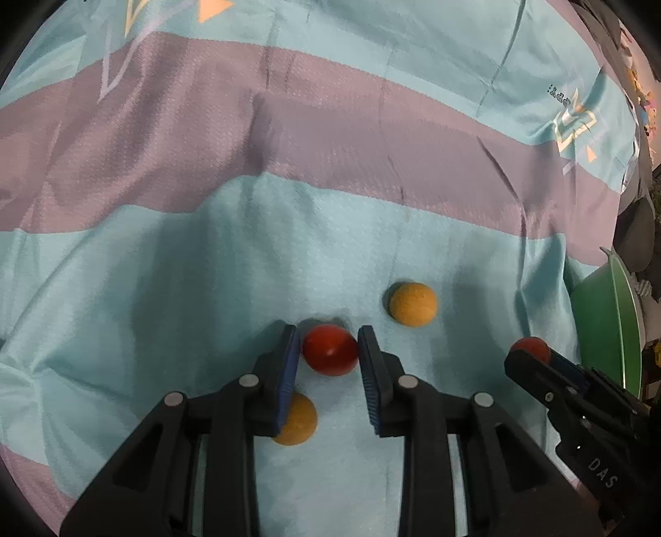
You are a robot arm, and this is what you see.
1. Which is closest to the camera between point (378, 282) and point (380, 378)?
point (380, 378)
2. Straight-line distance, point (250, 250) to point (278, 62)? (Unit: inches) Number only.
7
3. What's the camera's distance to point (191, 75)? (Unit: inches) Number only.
5
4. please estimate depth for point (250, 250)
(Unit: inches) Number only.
5
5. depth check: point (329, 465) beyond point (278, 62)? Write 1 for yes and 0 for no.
0
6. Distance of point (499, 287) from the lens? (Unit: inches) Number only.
6
